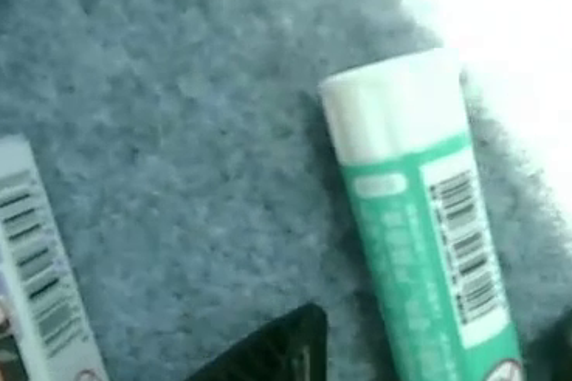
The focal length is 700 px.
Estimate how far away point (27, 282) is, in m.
0.102
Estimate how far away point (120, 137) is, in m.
0.112
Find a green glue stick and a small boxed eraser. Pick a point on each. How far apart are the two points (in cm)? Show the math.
Green glue stick: at (433, 288), depth ≈ 10.0 cm
Small boxed eraser: at (0, 322), depth ≈ 10.1 cm
Gap in the image plane ≈ 6.2 cm
Depth gap = 10.1 - 10.0 = 0.1 cm
Total distance = √(gap in the image plane² + depth gap²) = √(6.2² + 0.1²) = 6.2 cm
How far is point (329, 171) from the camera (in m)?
0.114
